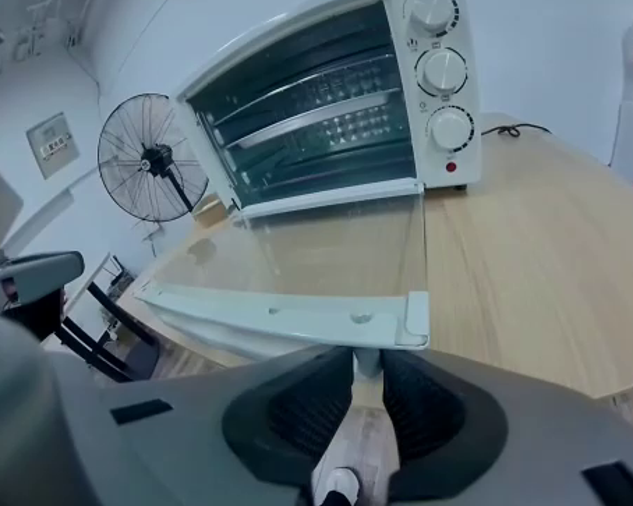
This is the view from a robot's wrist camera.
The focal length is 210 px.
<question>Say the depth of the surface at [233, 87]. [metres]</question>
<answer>0.266 m</answer>
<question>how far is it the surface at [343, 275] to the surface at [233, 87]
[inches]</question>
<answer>12.5 in</answer>
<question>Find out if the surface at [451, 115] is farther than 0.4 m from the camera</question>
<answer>no</answer>
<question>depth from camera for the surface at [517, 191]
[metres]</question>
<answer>0.190 m</answer>
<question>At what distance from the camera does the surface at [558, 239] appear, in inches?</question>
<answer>4.7 in</answer>
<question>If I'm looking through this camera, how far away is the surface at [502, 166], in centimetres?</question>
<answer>24.6 cm</answer>
